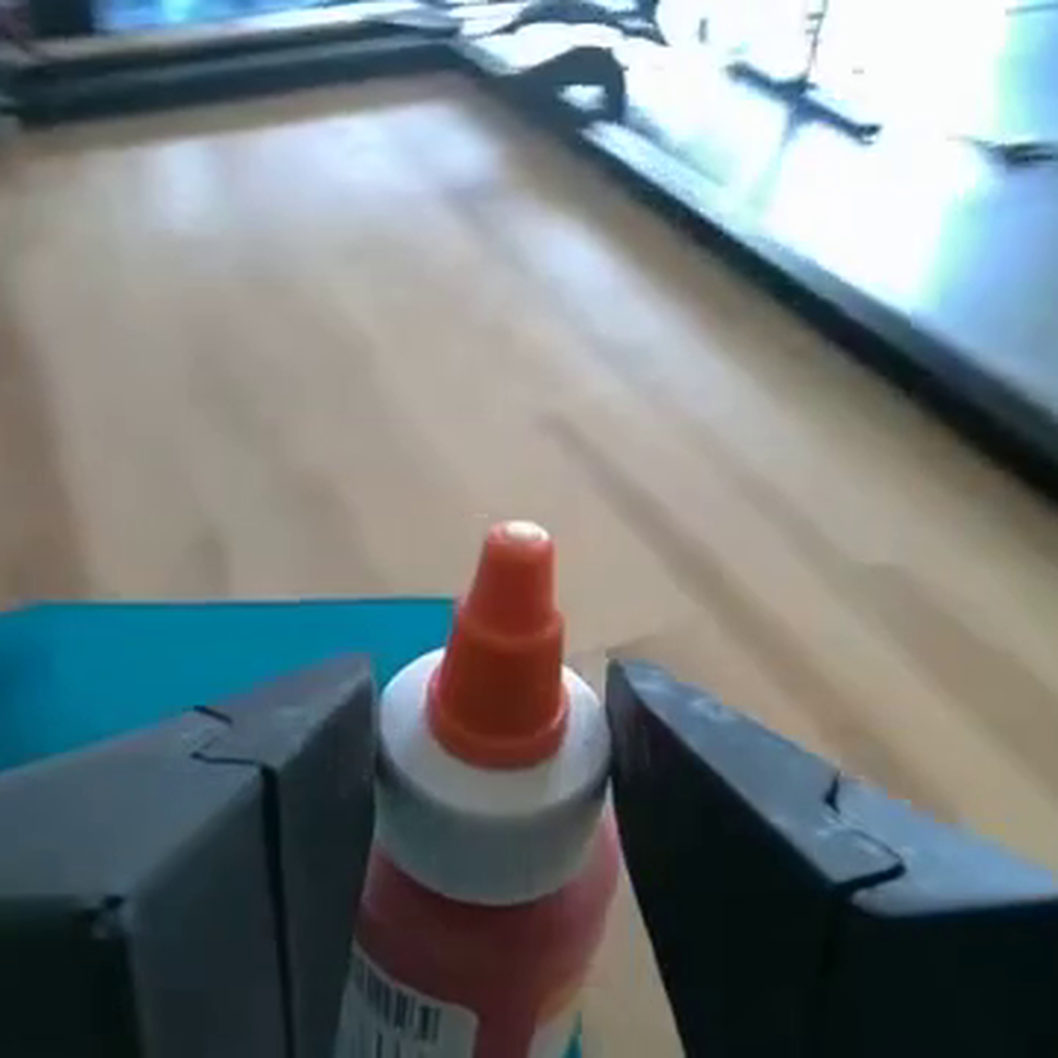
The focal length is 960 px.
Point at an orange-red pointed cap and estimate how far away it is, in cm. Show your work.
Position in the image: (495, 700)
Endpoints: (496, 527), (496, 765)
Size in pixels = 765 - 527 = 238 px
Real size ~ 2.5 cm
Distance from the camera = focal length * real size / size in pixels = 960 * 2.5 / 238 = 10.1 cm
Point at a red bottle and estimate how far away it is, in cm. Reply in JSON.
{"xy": [495, 862], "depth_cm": 10.0}
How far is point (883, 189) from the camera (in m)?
2.625
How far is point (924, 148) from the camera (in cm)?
285.0
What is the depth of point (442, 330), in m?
0.436
